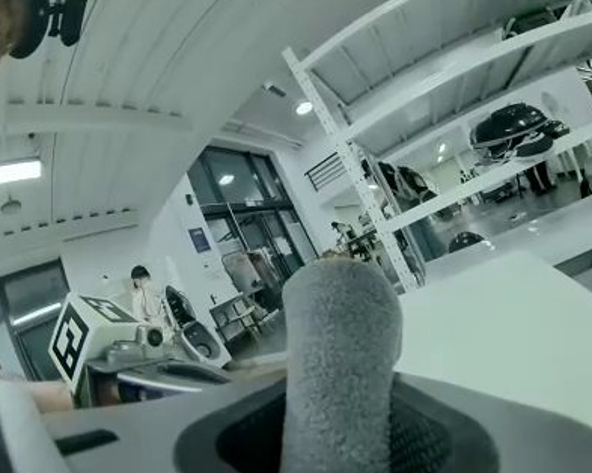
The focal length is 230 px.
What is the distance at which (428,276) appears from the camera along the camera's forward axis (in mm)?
1059

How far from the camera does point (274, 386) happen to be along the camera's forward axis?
2.88 inches

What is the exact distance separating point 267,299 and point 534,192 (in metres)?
5.695

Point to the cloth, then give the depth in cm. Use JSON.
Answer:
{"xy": [335, 381], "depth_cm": 6.2}

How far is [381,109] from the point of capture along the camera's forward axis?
2.622 ft

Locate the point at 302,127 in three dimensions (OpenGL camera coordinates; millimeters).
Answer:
(117, 3539, -7135)

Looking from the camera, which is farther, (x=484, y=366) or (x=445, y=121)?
(x=445, y=121)

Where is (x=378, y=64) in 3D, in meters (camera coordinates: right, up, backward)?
(0.434, 1.012, -1.106)

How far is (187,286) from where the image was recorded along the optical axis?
3472mm

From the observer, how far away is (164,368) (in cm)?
18.9

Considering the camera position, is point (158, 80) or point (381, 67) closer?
point (381, 67)

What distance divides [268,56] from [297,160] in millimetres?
5743

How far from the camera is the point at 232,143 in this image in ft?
19.644

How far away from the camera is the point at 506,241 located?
88.1 cm

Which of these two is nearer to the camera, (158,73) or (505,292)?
(505,292)

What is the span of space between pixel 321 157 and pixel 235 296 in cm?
502.2

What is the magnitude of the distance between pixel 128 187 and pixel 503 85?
12.682 ft

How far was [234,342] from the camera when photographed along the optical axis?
3.434m
